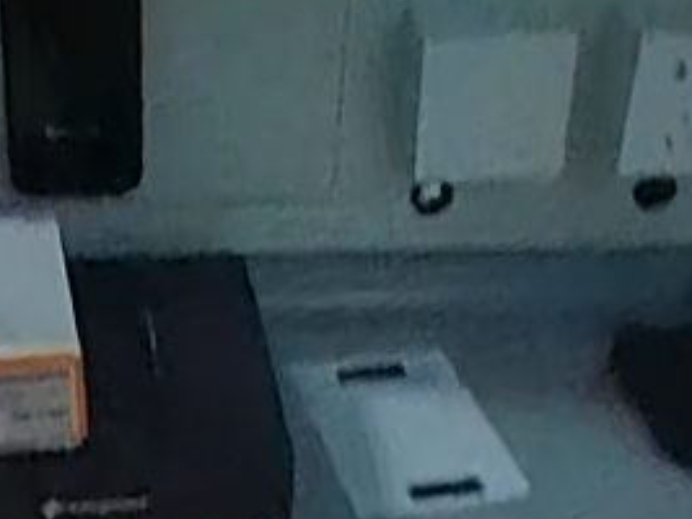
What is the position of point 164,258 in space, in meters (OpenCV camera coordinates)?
(-0.107, -0.001, 0.861)

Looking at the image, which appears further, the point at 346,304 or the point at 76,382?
the point at 346,304

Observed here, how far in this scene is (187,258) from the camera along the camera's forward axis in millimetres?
865

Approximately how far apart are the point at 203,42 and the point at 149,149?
0.218 ft

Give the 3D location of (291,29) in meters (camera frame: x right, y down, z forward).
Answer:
(-0.031, -0.128, 0.829)

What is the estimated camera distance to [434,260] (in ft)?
2.985

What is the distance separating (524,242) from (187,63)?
0.776 ft

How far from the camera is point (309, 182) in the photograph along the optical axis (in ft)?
2.876

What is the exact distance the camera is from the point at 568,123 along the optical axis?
84.8 centimetres

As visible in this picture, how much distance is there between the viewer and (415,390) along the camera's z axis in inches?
32.01

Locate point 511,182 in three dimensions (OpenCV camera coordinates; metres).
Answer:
(0.099, -0.045, 0.882)

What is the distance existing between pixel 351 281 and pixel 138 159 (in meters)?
0.159

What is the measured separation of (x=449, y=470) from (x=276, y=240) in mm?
197

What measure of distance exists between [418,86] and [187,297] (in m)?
0.181

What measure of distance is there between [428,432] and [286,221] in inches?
6.71

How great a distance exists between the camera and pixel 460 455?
2.529 feet

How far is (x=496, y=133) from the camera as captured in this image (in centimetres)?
86.0

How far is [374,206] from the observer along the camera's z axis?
888 millimetres

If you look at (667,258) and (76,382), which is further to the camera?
(667,258)

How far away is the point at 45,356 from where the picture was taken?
2.196ft
